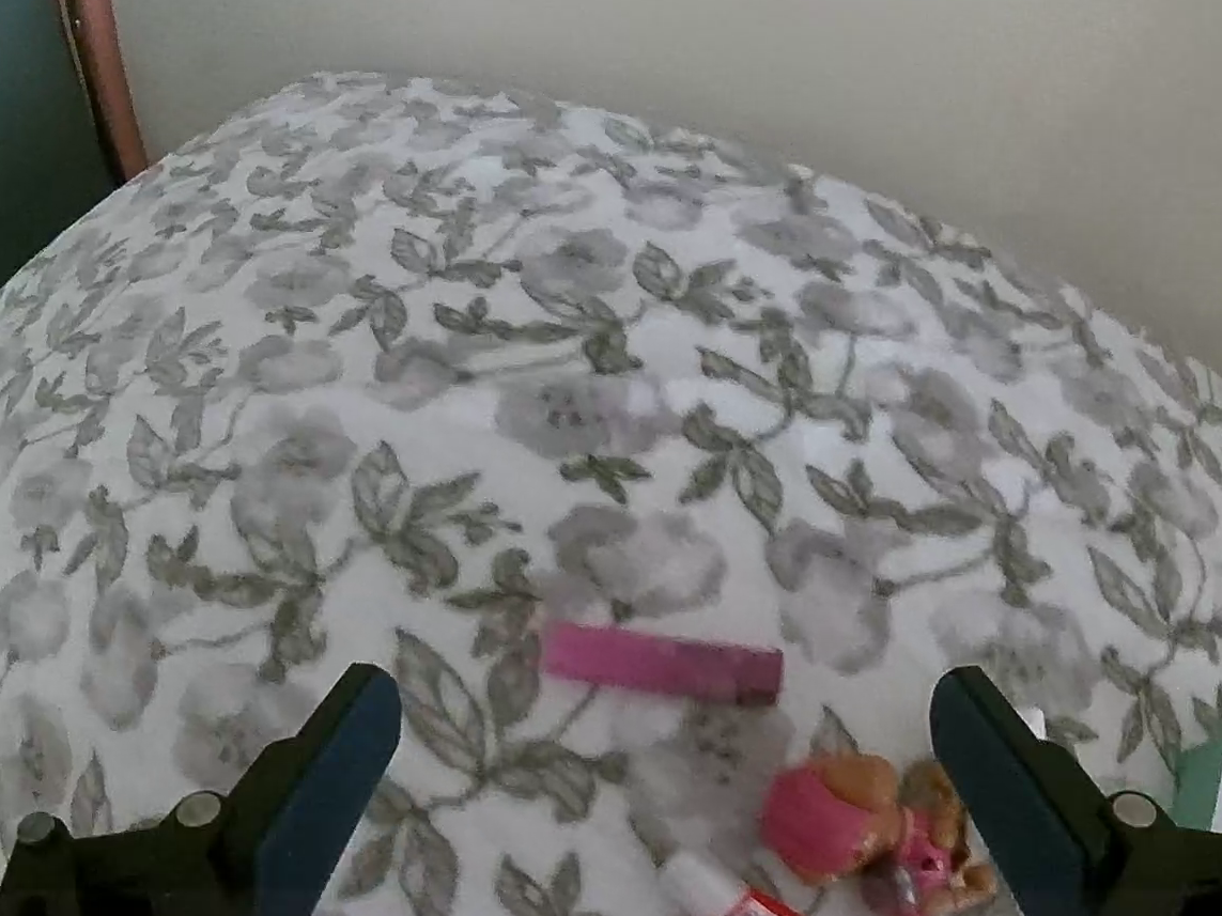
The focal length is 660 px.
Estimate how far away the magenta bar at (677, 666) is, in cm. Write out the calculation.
Actual size ≈ 8.3 cm
Edge pixels: (540, 647), (782, 682)
Apparent size = √((782 − 540)² + (682 − 647)²) = 245 px
Distance from the camera = focal length × actual size ÷ apparent size = 660 × 8.3 ÷ 245 = 22.4 cm
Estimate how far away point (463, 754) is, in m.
0.20
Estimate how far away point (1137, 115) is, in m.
0.30
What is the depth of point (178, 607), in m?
0.22
